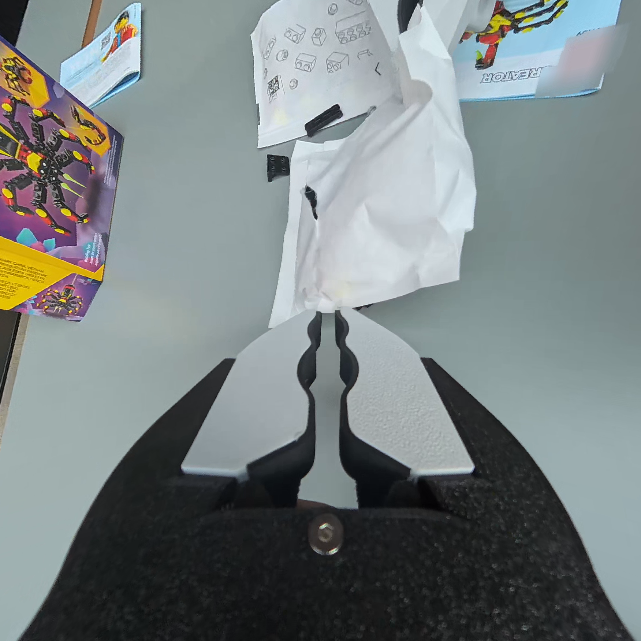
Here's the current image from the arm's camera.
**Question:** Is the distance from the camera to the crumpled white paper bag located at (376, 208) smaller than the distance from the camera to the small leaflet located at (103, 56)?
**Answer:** Yes.

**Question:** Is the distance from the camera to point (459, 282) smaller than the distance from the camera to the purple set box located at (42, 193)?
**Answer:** Yes.

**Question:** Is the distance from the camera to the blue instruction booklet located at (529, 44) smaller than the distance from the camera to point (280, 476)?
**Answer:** No.

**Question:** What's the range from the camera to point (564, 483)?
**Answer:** 13.0 cm.

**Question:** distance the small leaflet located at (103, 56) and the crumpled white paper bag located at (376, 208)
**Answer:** 43.5 cm.

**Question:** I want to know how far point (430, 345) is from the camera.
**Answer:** 16.5 cm.

